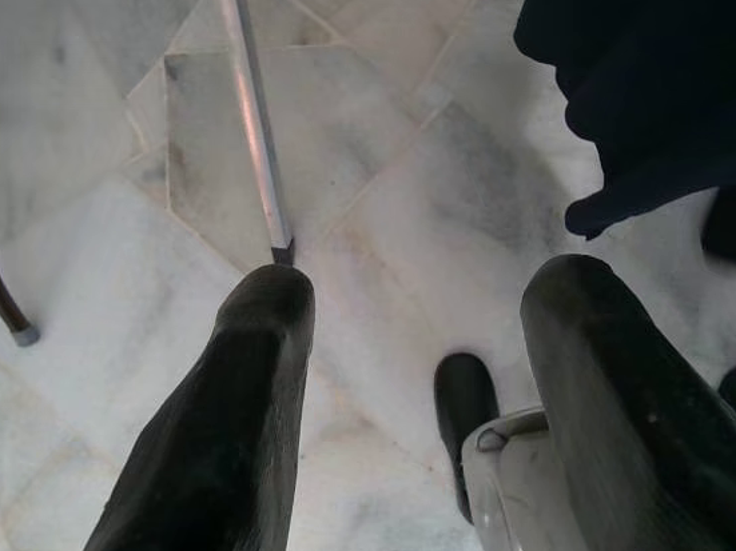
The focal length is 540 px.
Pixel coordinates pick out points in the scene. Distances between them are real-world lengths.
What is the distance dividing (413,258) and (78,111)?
0.466 meters

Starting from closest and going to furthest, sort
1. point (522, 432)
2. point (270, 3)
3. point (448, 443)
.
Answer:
1. point (522, 432)
2. point (448, 443)
3. point (270, 3)

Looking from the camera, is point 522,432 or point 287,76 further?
point 287,76

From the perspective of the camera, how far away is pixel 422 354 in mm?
623

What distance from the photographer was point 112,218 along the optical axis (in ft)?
2.193

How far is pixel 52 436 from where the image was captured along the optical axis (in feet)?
2.149

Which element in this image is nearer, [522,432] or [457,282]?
[522,432]

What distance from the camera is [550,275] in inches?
3.79

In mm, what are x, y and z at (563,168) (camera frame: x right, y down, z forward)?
(230, -125, 625)

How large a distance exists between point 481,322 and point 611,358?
0.560m

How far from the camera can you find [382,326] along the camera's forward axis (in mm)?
630

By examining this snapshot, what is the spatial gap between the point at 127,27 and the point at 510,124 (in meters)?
0.501

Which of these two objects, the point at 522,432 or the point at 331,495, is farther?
the point at 331,495

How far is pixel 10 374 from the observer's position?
66.5 centimetres

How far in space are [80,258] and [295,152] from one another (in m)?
0.296

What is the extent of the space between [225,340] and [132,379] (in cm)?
64.5

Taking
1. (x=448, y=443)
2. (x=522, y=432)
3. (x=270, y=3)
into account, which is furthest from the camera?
(x=270, y=3)

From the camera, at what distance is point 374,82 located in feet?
2.144

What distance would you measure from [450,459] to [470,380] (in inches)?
3.67

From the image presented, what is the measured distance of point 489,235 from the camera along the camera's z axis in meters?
0.627

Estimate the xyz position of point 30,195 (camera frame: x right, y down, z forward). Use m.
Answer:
(-0.426, -0.101, 0.683)

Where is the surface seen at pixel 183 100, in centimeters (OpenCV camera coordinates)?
(-22.9, -21.8, 67.1)

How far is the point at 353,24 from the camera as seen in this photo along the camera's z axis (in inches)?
26.05
